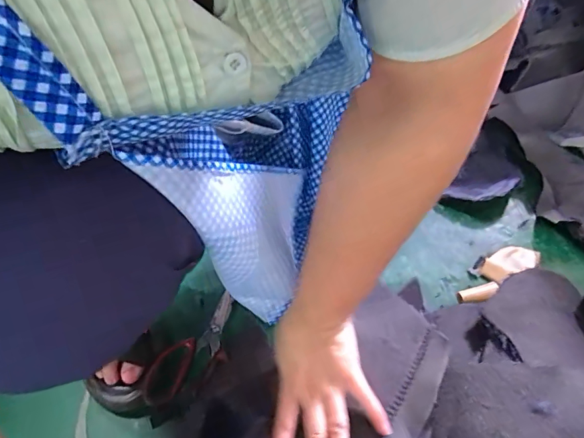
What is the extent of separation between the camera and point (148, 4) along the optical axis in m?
0.169

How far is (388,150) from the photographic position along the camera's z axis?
0.932 feet

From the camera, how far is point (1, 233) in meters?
0.225

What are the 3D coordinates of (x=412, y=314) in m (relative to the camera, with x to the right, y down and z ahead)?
(0.135, 0.106, 0.467)

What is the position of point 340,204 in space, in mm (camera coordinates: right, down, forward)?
(37, -11, 321)

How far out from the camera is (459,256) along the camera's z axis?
2.119 feet

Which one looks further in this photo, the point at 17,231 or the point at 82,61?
the point at 17,231

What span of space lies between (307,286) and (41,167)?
0.743ft

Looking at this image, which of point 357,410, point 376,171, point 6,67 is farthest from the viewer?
point 357,410

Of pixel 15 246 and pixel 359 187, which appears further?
pixel 359 187

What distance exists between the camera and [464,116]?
26.4cm

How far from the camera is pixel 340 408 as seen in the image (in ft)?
1.247

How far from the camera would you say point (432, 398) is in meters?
0.397

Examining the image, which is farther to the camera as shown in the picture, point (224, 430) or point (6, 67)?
point (224, 430)

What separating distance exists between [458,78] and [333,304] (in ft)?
0.638

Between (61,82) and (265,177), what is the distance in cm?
20.4

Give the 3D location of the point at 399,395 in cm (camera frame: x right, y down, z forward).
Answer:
(10.5, 17.2, 40.9)

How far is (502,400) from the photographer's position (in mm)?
360

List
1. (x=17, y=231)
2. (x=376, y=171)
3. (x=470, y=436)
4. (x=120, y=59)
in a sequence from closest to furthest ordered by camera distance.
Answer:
(x=120, y=59), (x=17, y=231), (x=376, y=171), (x=470, y=436)

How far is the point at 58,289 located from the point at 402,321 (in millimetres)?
345

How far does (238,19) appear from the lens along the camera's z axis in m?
0.210

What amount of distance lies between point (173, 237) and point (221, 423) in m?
0.218

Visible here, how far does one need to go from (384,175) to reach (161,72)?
0.539 feet
